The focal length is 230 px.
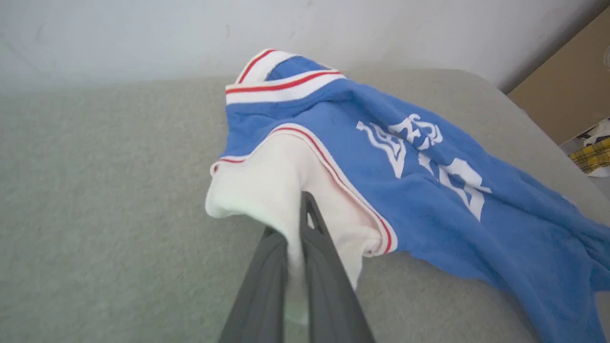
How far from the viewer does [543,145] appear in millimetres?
374

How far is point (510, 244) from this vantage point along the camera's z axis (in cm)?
21.5

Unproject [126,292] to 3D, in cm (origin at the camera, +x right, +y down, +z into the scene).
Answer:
(-10.5, 6.5, 13.2)

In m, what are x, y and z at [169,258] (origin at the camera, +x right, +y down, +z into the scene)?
(-0.088, 0.050, 0.149)

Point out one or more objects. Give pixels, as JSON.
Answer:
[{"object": "white sleeve", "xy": [266, 190]}]

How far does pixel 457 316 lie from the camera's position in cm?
18.0

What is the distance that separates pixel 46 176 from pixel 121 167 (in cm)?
4.8

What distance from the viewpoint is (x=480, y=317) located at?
186mm

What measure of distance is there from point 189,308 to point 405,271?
0.159 meters

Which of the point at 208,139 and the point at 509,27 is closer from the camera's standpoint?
the point at 208,139

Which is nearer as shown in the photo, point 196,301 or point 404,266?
point 196,301

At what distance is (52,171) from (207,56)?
0.276 meters

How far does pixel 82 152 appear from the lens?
6.92 inches

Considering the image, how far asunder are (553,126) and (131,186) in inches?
45.32

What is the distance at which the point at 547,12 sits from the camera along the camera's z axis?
23.00 inches

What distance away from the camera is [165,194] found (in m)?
0.172

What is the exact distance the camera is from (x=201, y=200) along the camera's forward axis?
177 millimetres

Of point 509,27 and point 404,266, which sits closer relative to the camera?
point 404,266
